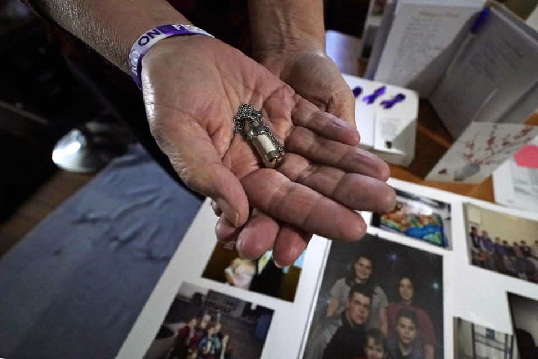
Prompt: Does the camera see the point at 247,271 from a shorter distance than the purple wristband?
Response: No.

Prompt: Which is nearer to the camera, would you say: the point at 358,190 or the point at 252,25? Answer in a sentence.
Response: When the point at 358,190 and the point at 252,25 are compared by distance to the camera, the closer is the point at 358,190.

Prompt: If you stretched a string from the point at 148,54 straight to the purple wristband at 152,41, how long would it be? Answer in a sentence.
Response: The actual distance between the point at 148,54 and the purple wristband at 152,41 is close to 13 mm.

